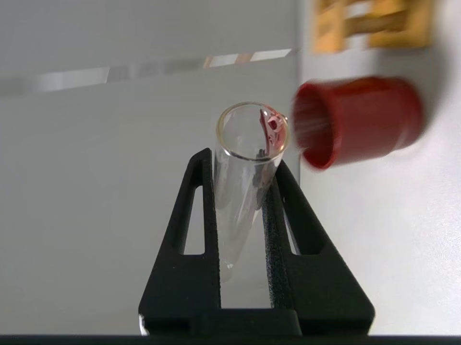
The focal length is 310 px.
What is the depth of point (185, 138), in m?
0.454
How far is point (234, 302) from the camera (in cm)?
61.7
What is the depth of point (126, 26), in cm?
38.0
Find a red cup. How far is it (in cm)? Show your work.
Location: (357, 116)
Opposite edges: (354, 79), (360, 160)
Span in pixels = sqrt((360 - 354)^2 + (160 - 79)^2) = 81 px
Actual span: about 7.0 cm
Distance = focal length * actual span / span in pixels = 310 * 7.0 / 81 = 26.8 cm
